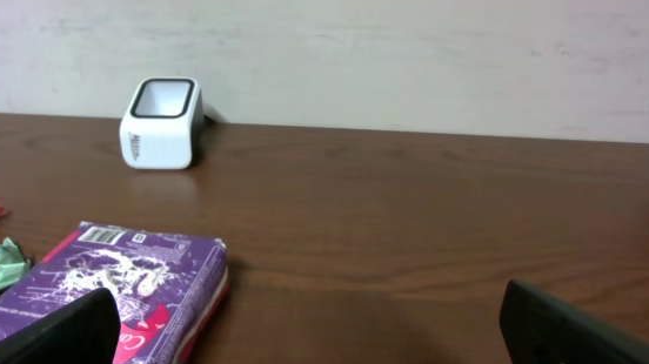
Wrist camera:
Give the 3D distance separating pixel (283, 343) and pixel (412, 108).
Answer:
16.8 in
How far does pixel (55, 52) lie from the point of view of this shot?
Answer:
22.2 in
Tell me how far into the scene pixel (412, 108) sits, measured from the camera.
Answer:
23.3 in
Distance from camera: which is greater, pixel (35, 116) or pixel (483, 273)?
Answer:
pixel (35, 116)
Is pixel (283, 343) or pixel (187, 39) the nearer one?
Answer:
pixel (283, 343)
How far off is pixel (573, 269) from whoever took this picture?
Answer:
13.9 in
